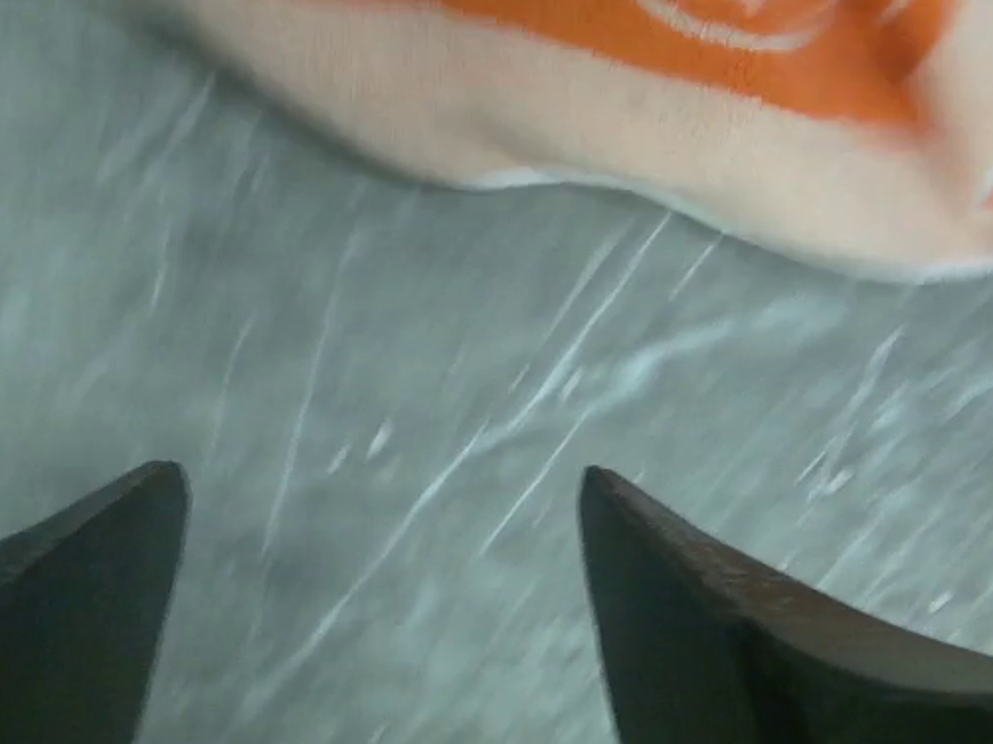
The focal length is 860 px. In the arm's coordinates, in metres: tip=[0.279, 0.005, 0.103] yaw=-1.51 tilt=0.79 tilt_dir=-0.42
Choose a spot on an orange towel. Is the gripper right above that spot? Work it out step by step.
Orange towel: at (920, 84)
Spot straight below the gripper: (248, 377)
Gap right in the picture ≈ 0.223 m
Gap up in the picture ≈ 0.089 m
Picture right, in the arm's axes = (cos(yaw), sin(yaw)) = (cos(-1.51), sin(-1.51)) = (0.061, -0.998)
Picture up, in the arm's axes = (-sin(yaw), cos(yaw)) = (0.998, 0.061)
Move = gap right × picture right + gap up × picture up = 0.223 × (0.061, -0.998) + 0.089 × (0.998, 0.061) = (0.102, -0.217) m
Goal = tip + move = (0.279, 0.005) + (0.102, -0.217) = (0.381, -0.212) m
Length of the move = √(0.102² + (-0.217)²) = 0.240 m
Lined up (within 0.02 m)? 0.240 ≥ 0.02, so no
